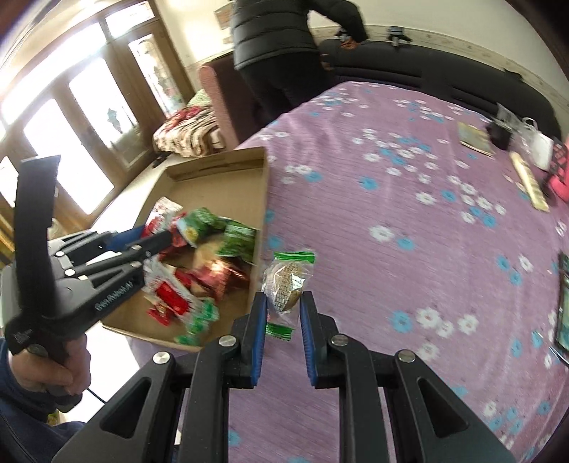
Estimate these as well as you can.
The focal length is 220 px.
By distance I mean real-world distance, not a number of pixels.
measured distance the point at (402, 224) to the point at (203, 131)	172 cm
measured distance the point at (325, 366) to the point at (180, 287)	19 cm
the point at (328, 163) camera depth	33 cm
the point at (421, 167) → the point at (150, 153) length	322 cm
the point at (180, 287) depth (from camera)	21 cm
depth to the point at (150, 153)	247 cm
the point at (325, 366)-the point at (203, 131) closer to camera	the point at (325, 366)
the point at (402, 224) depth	24 cm
